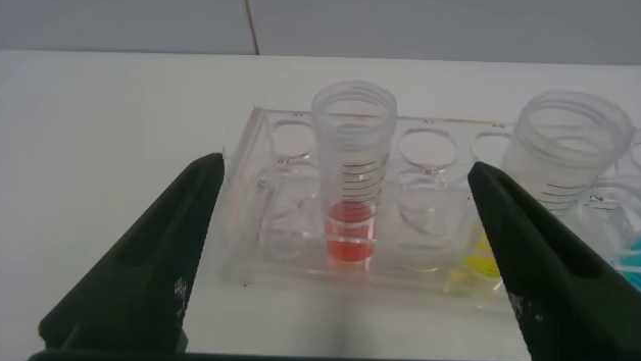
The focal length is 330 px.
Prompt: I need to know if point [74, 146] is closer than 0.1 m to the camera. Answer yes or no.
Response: No

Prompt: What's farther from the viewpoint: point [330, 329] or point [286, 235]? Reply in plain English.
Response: In this photo, of point [330, 329] and point [286, 235], the more distant one is point [286, 235].

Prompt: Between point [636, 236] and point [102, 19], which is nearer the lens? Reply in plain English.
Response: Looking at point [102, 19] and point [636, 236], what sits nearer the lens is point [636, 236].

